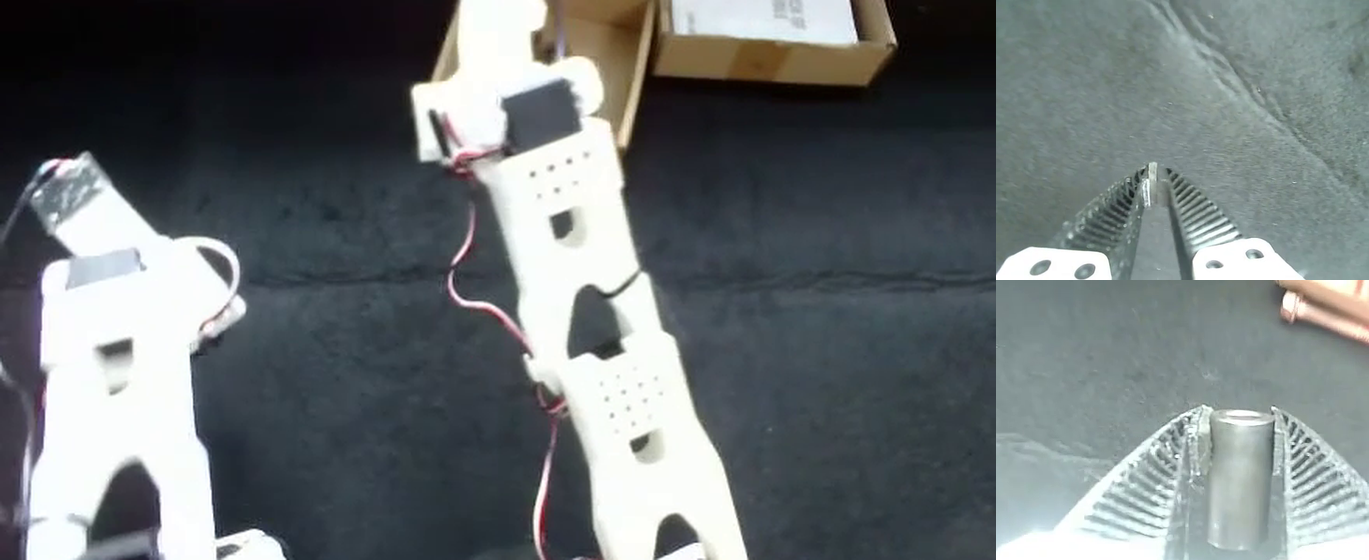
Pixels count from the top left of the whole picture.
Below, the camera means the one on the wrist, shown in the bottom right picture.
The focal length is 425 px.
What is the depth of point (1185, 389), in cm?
27.9
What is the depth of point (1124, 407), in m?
0.286
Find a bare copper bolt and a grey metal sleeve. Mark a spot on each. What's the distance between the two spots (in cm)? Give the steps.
Bare copper bolt: at (1343, 324), depth ≈ 24.8 cm
Grey metal sleeve: at (1240, 487), depth ≈ 12.1 cm
Gap across the image ≈ 8.1 cm
Depth gap = 24.8 − 12.1 = 12.7 cm
Distance = √(gap across the image² + depth gap²) = √(8.1² + 12.7²) = 15.1 cm
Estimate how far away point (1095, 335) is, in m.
0.297
